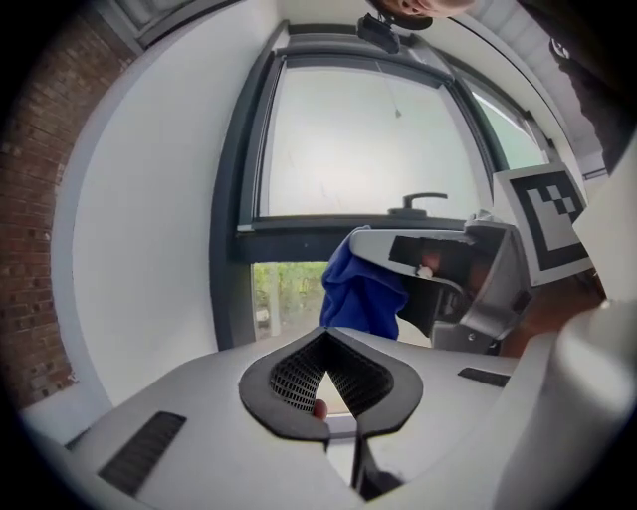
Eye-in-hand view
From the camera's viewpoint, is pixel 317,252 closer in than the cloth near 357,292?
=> Nope.
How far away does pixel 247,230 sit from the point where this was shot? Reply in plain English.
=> That's 33.4 centimetres.
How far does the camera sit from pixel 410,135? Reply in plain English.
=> Depth: 46.1 centimetres.
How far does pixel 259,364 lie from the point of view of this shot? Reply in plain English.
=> Estimated at 5.8 centimetres.
